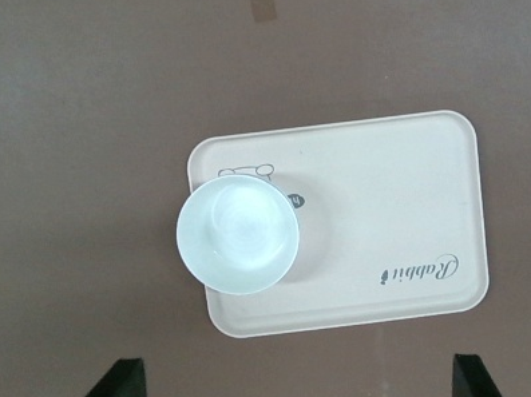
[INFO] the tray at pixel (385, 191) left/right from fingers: 6 centimeters to the right
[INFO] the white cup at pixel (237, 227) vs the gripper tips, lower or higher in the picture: higher
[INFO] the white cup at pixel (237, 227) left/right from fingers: 9 centimeters to the left
